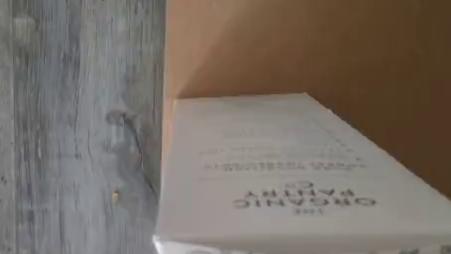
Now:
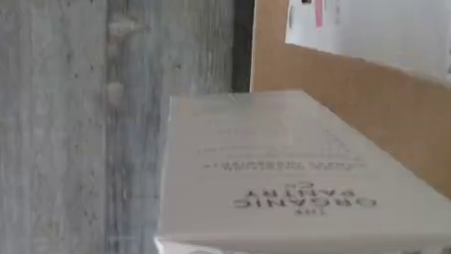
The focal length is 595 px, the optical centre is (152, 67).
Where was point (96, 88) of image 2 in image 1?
[0, 23]
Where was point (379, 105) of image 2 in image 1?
[333, 31]
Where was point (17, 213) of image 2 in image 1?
out of view
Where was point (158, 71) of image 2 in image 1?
[75, 3]
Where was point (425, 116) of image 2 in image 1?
[397, 46]
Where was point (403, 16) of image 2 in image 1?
out of view
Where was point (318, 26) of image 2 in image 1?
out of view
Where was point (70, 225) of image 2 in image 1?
out of view
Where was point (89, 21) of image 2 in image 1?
out of view
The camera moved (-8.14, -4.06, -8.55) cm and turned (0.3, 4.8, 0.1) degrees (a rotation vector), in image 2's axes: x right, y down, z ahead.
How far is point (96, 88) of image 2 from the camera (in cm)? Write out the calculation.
In image 1: (0, 23)
Lens distortion: small
Corrected for the turn = (0, 23) rotated by (-0.3, -4.8, -0.1) degrees = (-54, 25)
Disparity in x = -54 - 96 = -150 px
Pixels from centre = -54 - 152 = -206 px
Depth = (focal length * move right - pixels from centre * move ahead) / disparity = (595 * (-8.14) - (-206) * (-8.55)) / (-150) = (-4843.3 - 1761.3) / (-150) = -6604.6 / (-150) = 44.0 cm
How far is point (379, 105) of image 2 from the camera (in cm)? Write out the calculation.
In image 1: (333, 31)
Lens distortion: small
Corrected for the turn = (333, 31) rotated by (-0.3, -4.8, -0.1) degrees = (280, 35)
Disparity in x = 280 - 379 = -99 px
Pixels from centre = 280 - 152 = 128 px
Depth = (focal length * move right - pixels from centre * move ahead) / disparity = (595 * (-8.14) - 128 * (-8.55)) / (-99) = (-4843.3 - (-1094.4)) / (-99) = -3748.9 / (-99) = 37.9 cm
